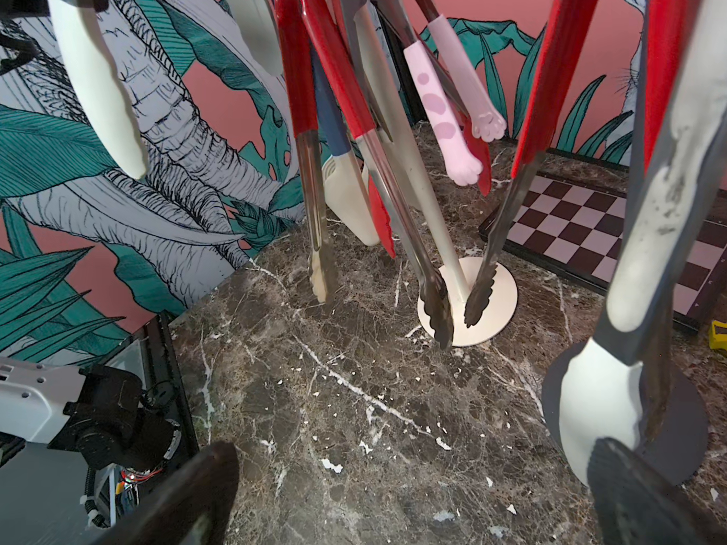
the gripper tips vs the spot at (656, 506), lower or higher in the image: higher
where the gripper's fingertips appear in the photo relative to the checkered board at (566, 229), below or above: below
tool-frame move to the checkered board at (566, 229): right: 21 centimeters, then down: 9 centimeters, then forward: 38 centimeters
